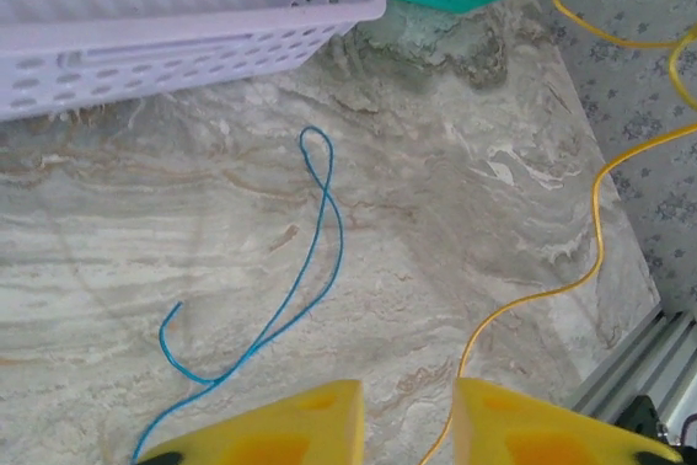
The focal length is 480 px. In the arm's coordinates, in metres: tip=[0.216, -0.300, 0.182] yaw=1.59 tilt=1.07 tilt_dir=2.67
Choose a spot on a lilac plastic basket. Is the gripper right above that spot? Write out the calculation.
Lilac plastic basket: at (178, 1)
Where the gripper would land: (157, 428)
Offset right in the picture: about -0.038 m (measured in the arm's xy plane; from this camera angle, the point appears right of the landing spot)
Offset up in the picture: about 0.226 m
Picture right, in the arm's axes = (cos(yaw), sin(yaw)) = (cos(1.59), sin(1.59)) = (-0.019, 1.000)
Picture up, in the arm's axes = (-sin(yaw), cos(yaw)) = (-1.000, -0.019)
Move = offset right * picture right + offset up * picture up = -0.038 * (-0.019, 1.000) + 0.226 * (-1.000, -0.019) = (-0.225, -0.042) m
Goal = tip + move = (0.216, -0.300) + (-0.225, -0.042) = (-0.009, -0.342) m
Distance to move = sqrt((-0.225)^2 + (-0.042)^2) = 0.229 m
Lined up (within 0.02 m)? 0.229 >= 0.02, so no
